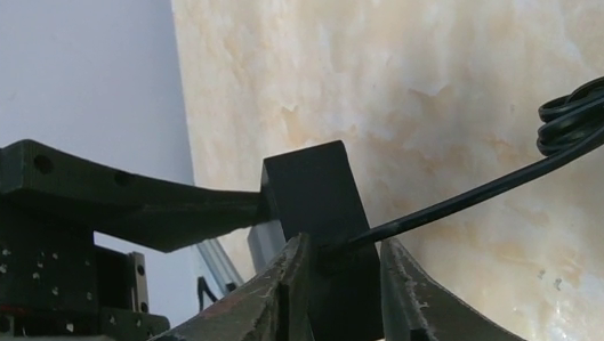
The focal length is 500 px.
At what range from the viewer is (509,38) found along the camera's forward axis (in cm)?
15.6

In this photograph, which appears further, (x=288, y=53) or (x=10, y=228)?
(x=288, y=53)

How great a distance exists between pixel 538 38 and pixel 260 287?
113 millimetres

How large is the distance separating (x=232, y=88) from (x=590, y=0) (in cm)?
34.4

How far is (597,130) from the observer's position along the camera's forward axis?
0.356 ft

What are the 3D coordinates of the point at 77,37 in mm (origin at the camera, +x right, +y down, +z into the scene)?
(-265, -159, 622)

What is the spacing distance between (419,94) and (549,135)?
92 mm

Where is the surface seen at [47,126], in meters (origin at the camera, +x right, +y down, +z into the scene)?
(-0.314, -0.055, 0.652)

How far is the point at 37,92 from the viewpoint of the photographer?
0.631 metres

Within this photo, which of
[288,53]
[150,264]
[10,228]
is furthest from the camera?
[150,264]

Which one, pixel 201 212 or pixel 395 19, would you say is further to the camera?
pixel 201 212

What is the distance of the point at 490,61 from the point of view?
6.54 inches

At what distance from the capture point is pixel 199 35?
50.2 cm

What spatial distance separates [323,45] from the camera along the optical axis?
27.4 cm

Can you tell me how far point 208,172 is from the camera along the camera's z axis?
1.981 feet

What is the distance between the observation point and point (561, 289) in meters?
0.157

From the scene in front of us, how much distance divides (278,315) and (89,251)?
155 millimetres

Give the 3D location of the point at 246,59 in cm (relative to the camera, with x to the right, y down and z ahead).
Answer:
(-4.2, -8.6, 39.3)

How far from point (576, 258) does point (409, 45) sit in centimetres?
10.8

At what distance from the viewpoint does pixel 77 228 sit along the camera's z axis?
0.220 m

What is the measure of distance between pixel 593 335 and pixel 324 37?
193 mm

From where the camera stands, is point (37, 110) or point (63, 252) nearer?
point (63, 252)

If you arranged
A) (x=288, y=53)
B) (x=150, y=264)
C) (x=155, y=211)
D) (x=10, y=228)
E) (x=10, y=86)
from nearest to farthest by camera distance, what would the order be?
(x=10, y=228) < (x=155, y=211) < (x=288, y=53) < (x=10, y=86) < (x=150, y=264)
